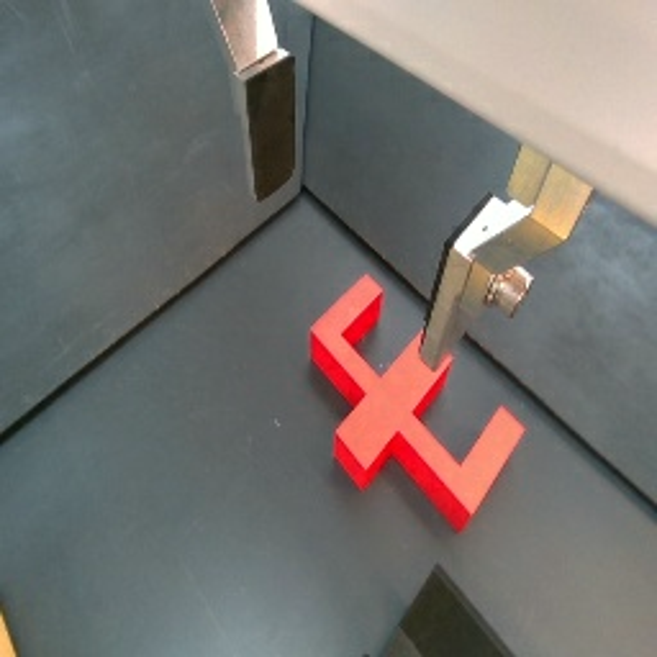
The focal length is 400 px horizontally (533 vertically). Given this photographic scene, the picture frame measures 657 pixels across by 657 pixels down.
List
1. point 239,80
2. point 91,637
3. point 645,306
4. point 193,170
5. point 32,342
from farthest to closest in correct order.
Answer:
point 193,170, point 32,342, point 645,306, point 91,637, point 239,80

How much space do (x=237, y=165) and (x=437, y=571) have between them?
1.039 feet

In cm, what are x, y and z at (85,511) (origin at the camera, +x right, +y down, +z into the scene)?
(-16.8, 9.7, 28.5)

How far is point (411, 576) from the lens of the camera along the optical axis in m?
0.27

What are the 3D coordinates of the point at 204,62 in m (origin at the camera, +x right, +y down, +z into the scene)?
(-0.108, -0.187, 0.371)

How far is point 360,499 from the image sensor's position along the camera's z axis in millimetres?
291

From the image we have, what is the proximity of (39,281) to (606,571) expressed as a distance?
0.44m

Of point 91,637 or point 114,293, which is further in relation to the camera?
point 114,293

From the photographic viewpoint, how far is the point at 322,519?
11.20 inches

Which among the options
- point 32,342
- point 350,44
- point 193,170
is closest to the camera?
point 32,342

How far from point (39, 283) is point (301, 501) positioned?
0.787ft

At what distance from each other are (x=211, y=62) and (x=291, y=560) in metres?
0.33

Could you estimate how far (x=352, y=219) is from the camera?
1.355ft

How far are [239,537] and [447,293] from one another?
219mm

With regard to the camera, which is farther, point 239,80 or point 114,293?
point 114,293

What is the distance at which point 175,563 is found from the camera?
27.0 cm

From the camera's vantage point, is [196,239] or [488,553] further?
[196,239]

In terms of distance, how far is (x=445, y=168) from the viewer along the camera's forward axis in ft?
1.18

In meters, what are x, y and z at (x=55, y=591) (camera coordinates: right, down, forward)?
(-0.175, 0.128, 0.262)

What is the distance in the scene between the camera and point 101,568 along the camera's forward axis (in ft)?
0.88

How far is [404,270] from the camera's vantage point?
15.12 inches

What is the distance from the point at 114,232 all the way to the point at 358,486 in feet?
0.83

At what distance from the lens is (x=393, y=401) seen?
0.29 m
